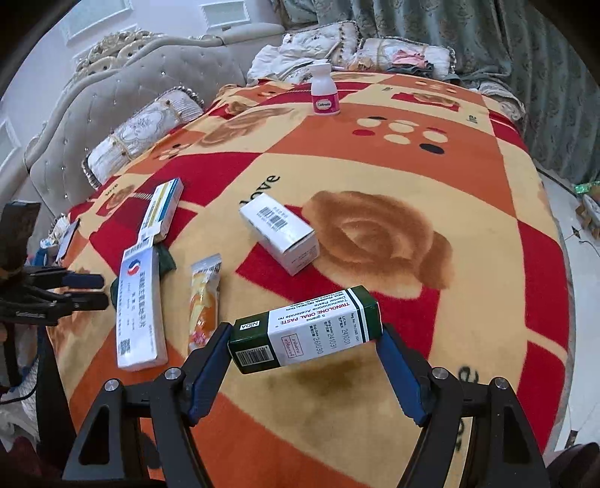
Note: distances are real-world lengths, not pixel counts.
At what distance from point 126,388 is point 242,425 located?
82 mm

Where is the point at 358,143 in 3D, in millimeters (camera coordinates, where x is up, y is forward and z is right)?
(167, 275, 77)

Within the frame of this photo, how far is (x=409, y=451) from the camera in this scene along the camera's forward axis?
0.09 m

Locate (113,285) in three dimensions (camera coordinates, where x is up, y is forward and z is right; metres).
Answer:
(-0.021, 0.198, -0.213)

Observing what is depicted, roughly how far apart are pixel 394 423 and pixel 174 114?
3.961 ft

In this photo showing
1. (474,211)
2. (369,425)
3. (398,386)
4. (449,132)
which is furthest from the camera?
(449,132)

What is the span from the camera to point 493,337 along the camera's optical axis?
0.11m

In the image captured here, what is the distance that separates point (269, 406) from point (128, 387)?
0.283 ft

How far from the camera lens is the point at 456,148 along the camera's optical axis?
24.4 centimetres

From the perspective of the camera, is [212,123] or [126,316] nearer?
[126,316]

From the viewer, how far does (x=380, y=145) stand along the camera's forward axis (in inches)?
10.44

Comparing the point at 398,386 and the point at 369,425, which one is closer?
the point at 398,386

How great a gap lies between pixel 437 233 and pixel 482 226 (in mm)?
56

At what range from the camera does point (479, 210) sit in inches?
6.94

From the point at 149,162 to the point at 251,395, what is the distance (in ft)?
2.51

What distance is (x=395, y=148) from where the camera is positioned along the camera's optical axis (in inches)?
10.11

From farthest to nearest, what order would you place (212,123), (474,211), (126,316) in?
(212,123)
(474,211)
(126,316)

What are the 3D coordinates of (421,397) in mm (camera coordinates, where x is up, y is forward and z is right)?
(-44, 62, 40)

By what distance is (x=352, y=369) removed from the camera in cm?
12.8

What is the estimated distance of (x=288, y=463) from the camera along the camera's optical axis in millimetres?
100

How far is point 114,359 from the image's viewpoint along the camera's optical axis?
157 millimetres

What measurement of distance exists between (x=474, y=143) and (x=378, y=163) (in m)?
0.20

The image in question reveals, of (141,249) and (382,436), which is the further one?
(141,249)
